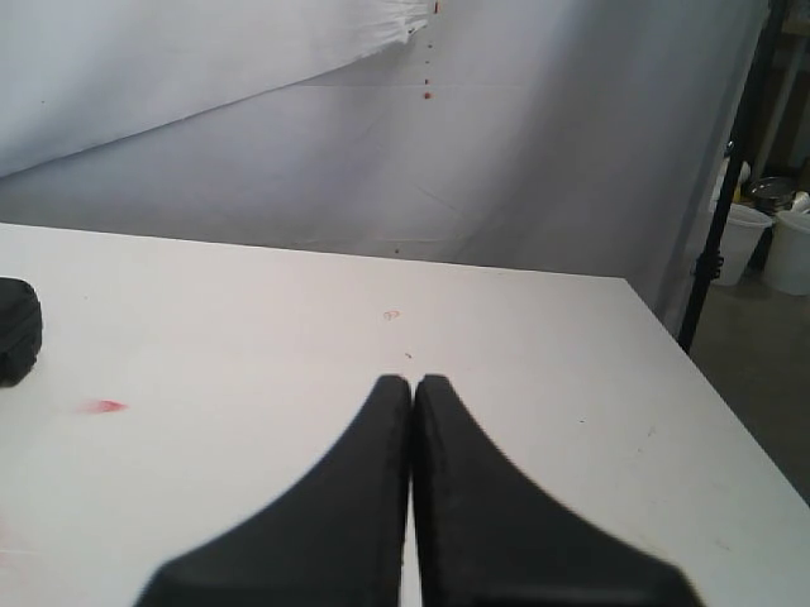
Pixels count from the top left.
The side of the gripper that the black carrying case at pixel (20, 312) is on is the left.
The estimated depth of the black carrying case from the camera is 43 cm.
